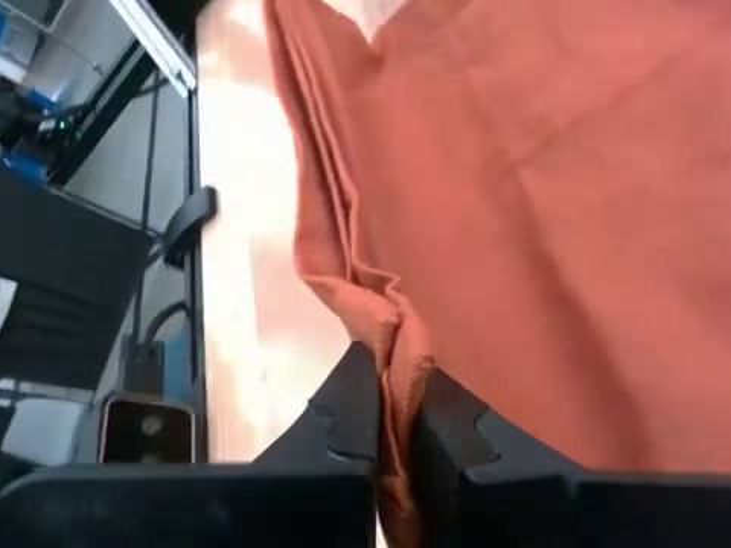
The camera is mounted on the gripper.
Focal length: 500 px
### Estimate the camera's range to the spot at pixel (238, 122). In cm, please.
33.7 cm

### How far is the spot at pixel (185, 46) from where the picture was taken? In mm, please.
451 mm

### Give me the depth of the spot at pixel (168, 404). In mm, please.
234 mm

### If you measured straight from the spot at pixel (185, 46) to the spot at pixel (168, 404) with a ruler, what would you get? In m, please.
0.358 m

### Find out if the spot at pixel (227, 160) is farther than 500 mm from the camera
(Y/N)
N

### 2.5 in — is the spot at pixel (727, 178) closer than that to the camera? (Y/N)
N

